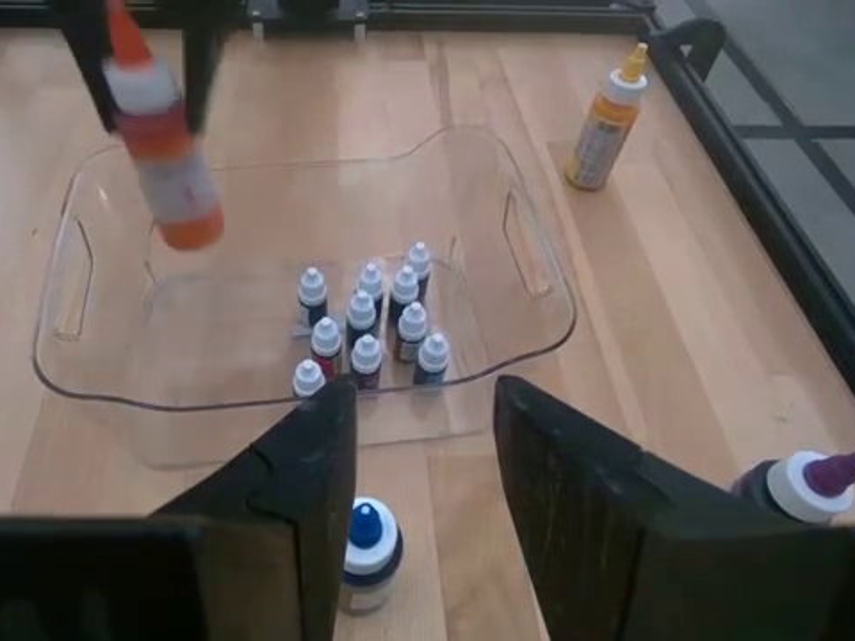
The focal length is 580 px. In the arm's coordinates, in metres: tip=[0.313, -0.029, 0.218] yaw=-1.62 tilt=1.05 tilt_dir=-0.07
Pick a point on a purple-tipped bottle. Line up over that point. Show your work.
Purple-tipped bottle: at (804, 490)
Where the gripper would land: below the image
Gap right in the image ≈ 0.187 m
Gap up in the image ≈ 0.048 m
Image right, in the arm's axes = (cos(yaw), sin(yaw)) = (cos(-1.62), sin(-1.62)) = (-0.049, -0.999)
Image up, in the arm's axes = (-sin(yaw), cos(yaw)) = (0.999, -0.049)
Move = gap right * image right + gap up * image up = 0.187 * (-0.049, -0.999) + 0.048 * (0.999, -0.049) = (0.039, -0.189) m
Goal = tip + move = (0.313, -0.029) + (0.039, -0.189) = (0.352, -0.218) m
Length of the move = sqrt(0.039^2 + (-0.189)^2) = 0.193 m
Already lined up (within 0.02 m)? 0.193 >= 0.02, so no
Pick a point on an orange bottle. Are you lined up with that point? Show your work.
Orange bottle: at (608, 116)
Where the gripper would land: below the image
Gap right in the image ≈ 0.178 m
Gap up in the image ≈ 0.346 m
Image right, in the arm's axes = (cos(yaw), sin(yaw)) = (cos(-1.62), sin(-1.62)) = (-0.049, -0.999)
Image up, in the arm's axes = (-sin(yaw), cos(yaw)) = (0.999, -0.049)
Move = gap right * image right + gap up * image up = 0.178 * (-0.049, -0.999) + 0.346 * (0.999, -0.049) = (0.337, -0.195) m
Goal = tip + move = (0.313, -0.029) + (0.337, -0.195) = (0.650, -0.224) m
Length of the move = sqrt(0.337^2 + (-0.195)^2) = 0.389 m
Lined up (within 0.02 m)? 0.389 >= 0.02, so no
